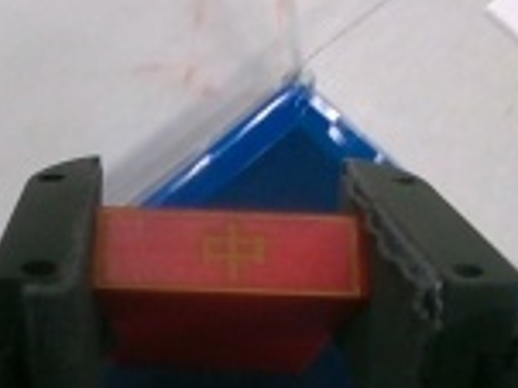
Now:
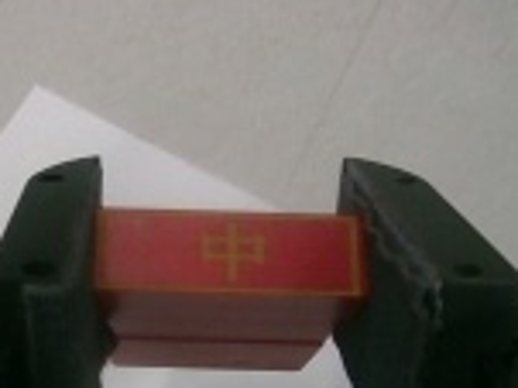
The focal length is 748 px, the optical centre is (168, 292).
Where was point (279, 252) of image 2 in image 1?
moved
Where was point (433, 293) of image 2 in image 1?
on the gripper
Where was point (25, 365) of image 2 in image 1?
on the gripper
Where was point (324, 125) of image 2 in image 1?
out of view
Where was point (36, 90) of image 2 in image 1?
out of view
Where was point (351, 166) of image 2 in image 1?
on the gripper
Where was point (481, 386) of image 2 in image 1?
on the gripper
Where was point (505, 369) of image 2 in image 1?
on the gripper
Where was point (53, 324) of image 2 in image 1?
on the gripper
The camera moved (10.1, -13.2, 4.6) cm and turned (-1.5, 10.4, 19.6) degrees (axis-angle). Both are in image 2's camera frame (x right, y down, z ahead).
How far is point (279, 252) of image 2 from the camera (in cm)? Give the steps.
In image 1: it moved, so can't triangulate
Depth by eye: about 10.0 cm
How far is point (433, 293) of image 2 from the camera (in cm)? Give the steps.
In image 1: it moves with the camera, so can't triangulate
Depth by eye: about 8.2 cm
